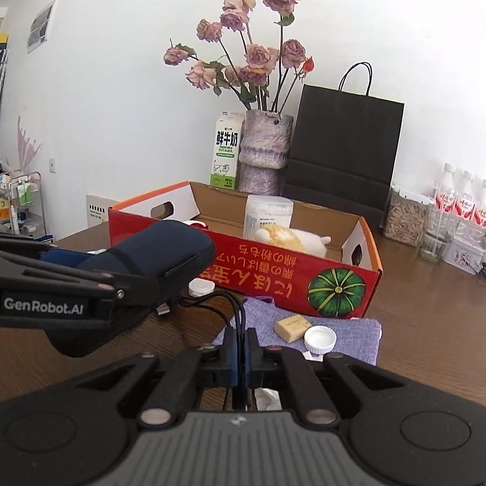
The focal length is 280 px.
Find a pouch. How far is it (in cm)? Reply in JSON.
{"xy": [148, 255], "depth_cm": 18.7}
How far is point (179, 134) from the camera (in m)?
0.888
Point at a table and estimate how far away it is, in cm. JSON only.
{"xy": [447, 320], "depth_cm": 32.1}
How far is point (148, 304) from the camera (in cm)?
15.7
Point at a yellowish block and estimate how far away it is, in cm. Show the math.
Location: (290, 325)
Endpoints: (288, 316), (297, 340)
Apparent span = √((297 - 288)² + (340 - 316)²) = 26 px
True span ≈ 2.5 cm
Depth = focal length · true span / apparent span = 280 · 2.5 / 26 = 26.9 cm
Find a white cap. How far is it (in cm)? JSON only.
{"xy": [320, 339], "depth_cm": 25.1}
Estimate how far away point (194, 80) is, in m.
0.557
